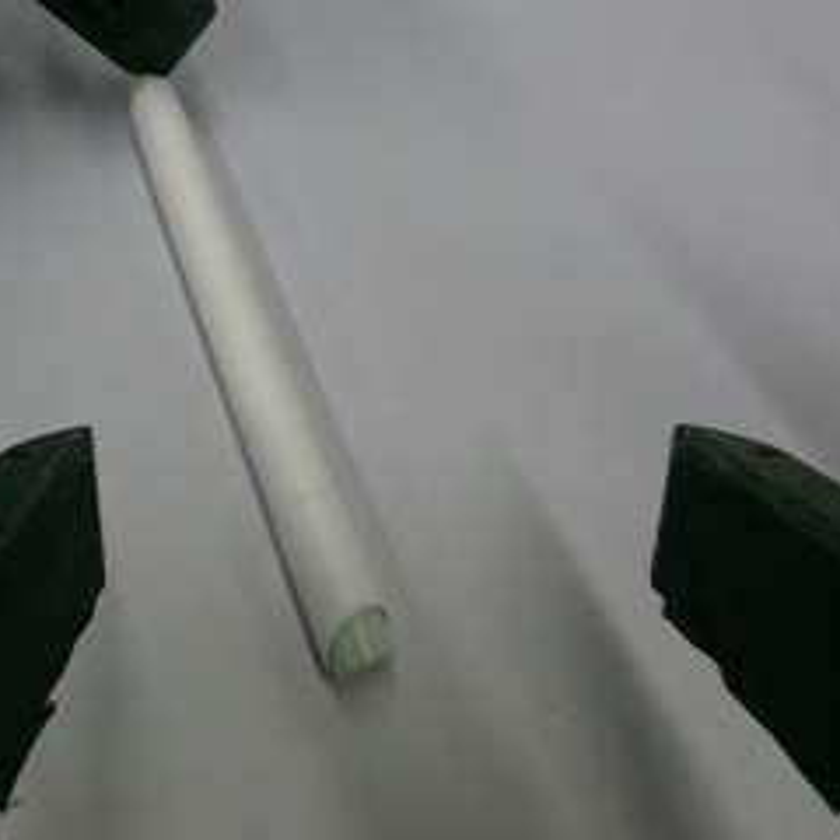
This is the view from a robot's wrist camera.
For this image, determine the depth of the white stick. Use cm. No need to be exact.
=> 13 centimeters, roughly.
